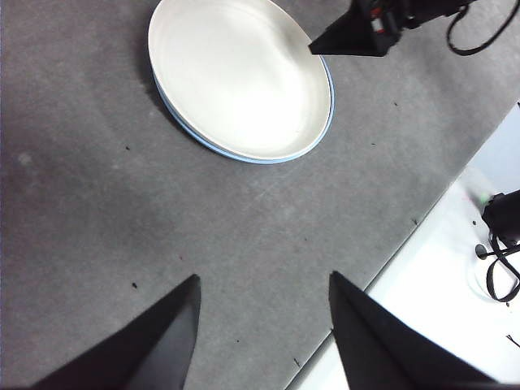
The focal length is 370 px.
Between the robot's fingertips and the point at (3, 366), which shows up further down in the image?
the point at (3, 366)
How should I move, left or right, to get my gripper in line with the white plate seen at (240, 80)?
left
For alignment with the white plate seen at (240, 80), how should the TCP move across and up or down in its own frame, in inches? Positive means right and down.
(-1.1, -1.9)
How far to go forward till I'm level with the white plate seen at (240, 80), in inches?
12.5
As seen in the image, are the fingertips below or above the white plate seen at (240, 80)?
below
